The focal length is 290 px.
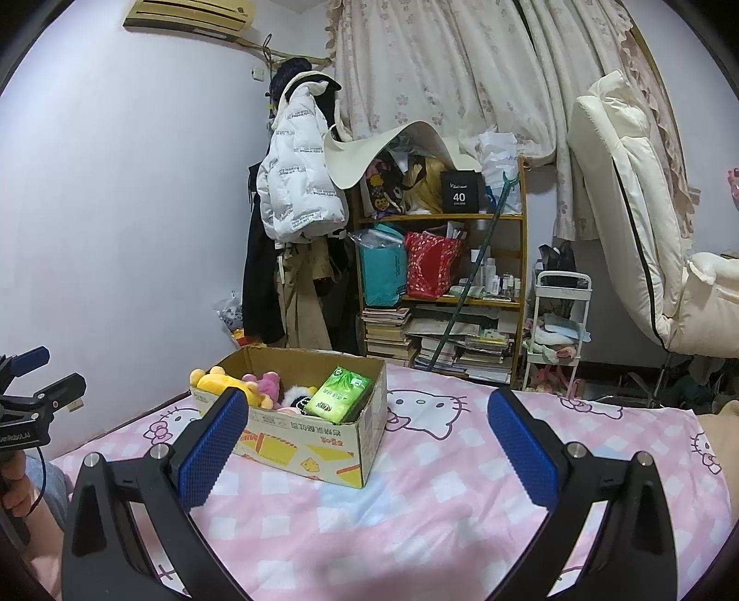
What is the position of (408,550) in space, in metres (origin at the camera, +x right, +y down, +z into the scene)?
(0.041, 0.245, 0.206)

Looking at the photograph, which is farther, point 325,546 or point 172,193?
point 172,193

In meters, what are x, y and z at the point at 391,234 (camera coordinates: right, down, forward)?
(0.093, -0.284, 1.097)

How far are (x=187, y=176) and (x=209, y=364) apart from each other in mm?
905

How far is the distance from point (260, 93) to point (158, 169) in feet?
2.586

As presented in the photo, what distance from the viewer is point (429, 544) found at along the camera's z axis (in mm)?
211

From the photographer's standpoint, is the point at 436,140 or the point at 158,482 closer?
the point at 158,482

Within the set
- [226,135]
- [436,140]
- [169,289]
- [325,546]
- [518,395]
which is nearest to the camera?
[325,546]

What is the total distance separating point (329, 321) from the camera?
1.295 meters

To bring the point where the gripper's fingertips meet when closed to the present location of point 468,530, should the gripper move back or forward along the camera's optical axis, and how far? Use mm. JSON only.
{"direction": "forward", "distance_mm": 90}

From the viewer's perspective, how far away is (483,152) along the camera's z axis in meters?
0.882

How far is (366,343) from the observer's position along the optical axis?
1280mm

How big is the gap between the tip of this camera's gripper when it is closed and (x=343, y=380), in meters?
0.221

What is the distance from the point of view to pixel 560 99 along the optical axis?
727 millimetres

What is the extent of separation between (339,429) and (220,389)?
0.162m

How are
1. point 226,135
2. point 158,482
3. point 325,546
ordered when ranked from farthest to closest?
point 226,135 → point 325,546 → point 158,482

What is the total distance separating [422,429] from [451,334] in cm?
77.5

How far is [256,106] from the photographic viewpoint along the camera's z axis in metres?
1.233

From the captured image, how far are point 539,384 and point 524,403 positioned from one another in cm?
69.0

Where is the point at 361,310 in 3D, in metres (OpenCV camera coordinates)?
(-0.026, 0.016, 1.243)

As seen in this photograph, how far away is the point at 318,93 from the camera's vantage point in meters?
1.021

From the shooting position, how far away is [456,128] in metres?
1.127

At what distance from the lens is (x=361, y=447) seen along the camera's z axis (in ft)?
0.904

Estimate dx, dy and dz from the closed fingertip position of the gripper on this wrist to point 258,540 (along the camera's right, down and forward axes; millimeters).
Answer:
(-119, 216, 84)

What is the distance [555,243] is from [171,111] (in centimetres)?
184.0

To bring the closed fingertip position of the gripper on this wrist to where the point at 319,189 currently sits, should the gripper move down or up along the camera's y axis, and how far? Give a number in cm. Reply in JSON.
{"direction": "up", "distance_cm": 43.7}

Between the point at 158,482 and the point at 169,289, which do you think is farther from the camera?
the point at 169,289
